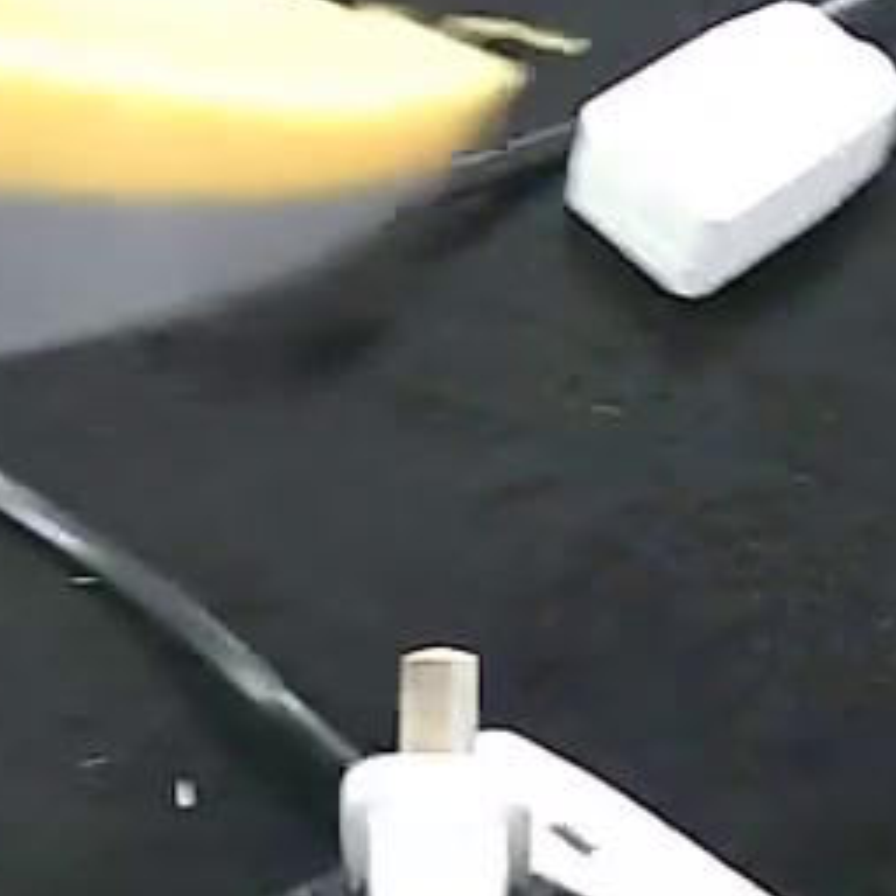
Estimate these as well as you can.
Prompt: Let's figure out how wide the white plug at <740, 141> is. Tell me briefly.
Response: My estimate is 1.3 inches.

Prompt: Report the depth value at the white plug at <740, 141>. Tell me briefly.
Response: Around 9.2 inches.

